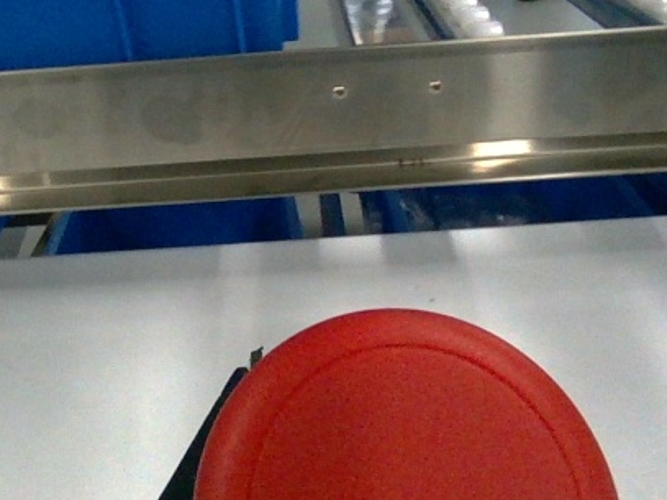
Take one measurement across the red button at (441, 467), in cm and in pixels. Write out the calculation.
Real span ≈ 4.0 cm
Endpoints: (200, 467), (607, 467)
Span in the image = 607 - 200 = 407 px
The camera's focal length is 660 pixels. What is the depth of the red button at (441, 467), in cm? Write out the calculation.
Depth = focal length · real span / span in the image = 660 · 4.0 / 407 = 6.5 cm
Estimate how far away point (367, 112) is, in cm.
40.3
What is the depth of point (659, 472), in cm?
37.6
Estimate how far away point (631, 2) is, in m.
0.53
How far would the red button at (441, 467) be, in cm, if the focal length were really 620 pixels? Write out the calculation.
Depth = focal length · real span / span in the image = 620 · 4.0 / 407 = 6.1 cm
